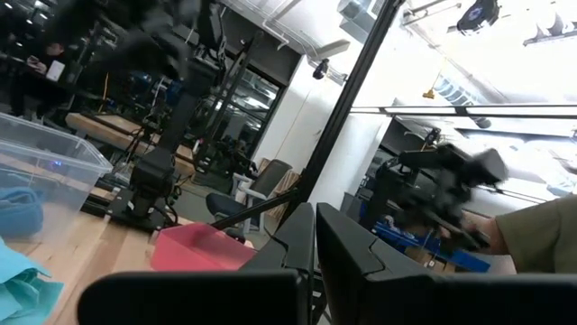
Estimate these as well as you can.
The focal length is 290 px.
How far is the fingertip position from the cloth at column 29, row 294?
14.9 inches
